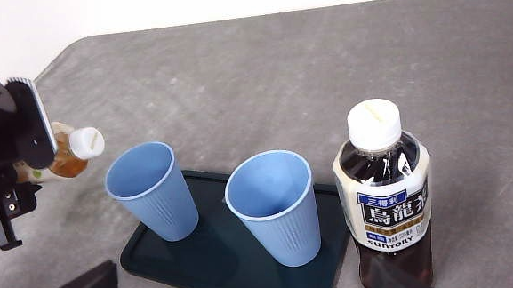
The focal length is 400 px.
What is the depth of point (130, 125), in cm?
69.5
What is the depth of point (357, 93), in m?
0.565
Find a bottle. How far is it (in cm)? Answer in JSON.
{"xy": [381, 167], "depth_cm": 24.9}
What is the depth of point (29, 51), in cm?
111.5
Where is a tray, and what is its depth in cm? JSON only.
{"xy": [221, 263], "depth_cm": 45.0}
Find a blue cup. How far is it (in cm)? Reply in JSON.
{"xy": [144, 179], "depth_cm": 47.8}
